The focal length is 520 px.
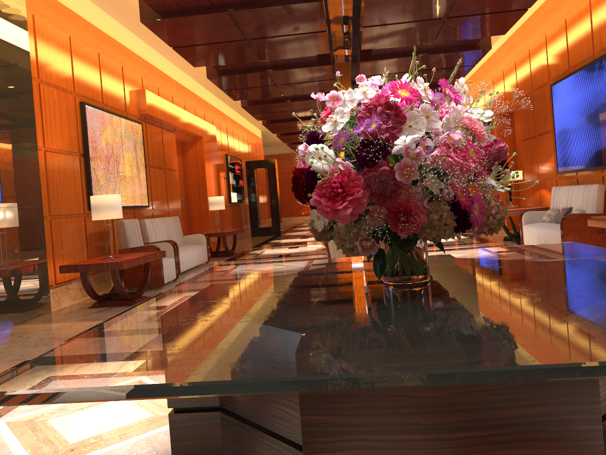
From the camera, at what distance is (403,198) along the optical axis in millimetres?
1358

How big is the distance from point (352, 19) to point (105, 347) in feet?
29.8

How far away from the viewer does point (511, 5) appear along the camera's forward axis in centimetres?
663

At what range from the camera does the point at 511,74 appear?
10.5m

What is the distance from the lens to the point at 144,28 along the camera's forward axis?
8965mm

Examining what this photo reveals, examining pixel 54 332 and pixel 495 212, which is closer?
pixel 495 212

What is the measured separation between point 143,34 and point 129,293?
519 cm

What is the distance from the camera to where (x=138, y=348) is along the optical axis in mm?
1047

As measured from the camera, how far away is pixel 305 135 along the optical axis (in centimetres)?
1812

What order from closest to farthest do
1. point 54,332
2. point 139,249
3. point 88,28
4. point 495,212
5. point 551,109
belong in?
point 495,212
point 54,332
point 139,249
point 88,28
point 551,109

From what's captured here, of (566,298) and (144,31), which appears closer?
(566,298)

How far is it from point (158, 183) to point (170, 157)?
0.96 metres

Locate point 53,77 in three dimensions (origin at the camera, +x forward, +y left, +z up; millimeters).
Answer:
(6418, 3053, 1579)

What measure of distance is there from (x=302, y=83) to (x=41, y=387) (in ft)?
31.5

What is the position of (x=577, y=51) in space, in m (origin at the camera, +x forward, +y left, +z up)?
(7.54, -3.95, 2.23)

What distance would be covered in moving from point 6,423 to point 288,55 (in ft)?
21.4

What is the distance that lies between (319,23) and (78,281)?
4.52 metres

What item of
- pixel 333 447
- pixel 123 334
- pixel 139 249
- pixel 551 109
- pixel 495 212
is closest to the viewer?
pixel 333 447

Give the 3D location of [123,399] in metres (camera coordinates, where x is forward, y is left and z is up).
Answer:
(0.82, 0.28, -0.30)

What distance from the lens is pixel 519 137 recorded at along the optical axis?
37.7ft

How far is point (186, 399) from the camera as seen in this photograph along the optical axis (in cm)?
137

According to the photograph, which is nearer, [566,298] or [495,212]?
[566,298]

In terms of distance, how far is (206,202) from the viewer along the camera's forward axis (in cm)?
1242
